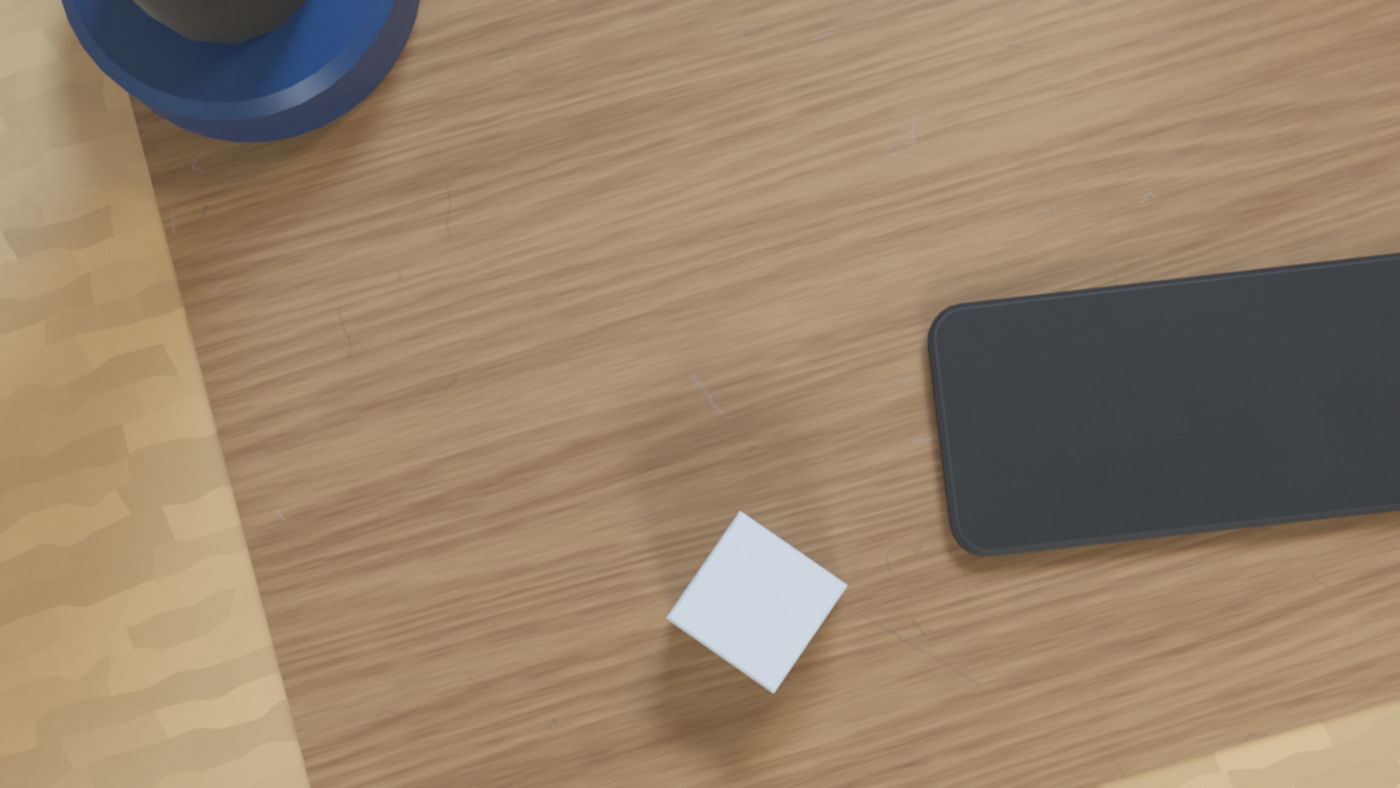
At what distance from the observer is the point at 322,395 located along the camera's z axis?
56.6cm

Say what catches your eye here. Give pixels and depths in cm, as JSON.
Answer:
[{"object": "block", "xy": [756, 602], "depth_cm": 52.2}]

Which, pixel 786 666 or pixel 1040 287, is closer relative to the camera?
pixel 786 666

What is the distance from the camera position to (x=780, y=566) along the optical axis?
52.2 cm

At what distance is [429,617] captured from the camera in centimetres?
55.9

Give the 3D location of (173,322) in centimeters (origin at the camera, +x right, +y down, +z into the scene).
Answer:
(-15.0, -2.0, 57.1)

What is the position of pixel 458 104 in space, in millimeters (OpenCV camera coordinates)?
(-69, -83, 572)

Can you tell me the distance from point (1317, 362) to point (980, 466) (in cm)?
9.6

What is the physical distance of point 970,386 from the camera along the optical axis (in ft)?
1.806

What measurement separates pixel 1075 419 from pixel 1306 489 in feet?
0.213

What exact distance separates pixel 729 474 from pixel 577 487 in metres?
0.043

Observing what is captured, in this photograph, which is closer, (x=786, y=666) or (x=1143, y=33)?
(x=786, y=666)

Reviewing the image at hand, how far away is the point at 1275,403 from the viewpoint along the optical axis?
54.7 centimetres

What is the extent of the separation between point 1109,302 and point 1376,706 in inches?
5.21

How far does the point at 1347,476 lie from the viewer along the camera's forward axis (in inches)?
21.43

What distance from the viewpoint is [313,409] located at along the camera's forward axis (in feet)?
1.856

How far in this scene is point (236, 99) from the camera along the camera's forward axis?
53.9 cm
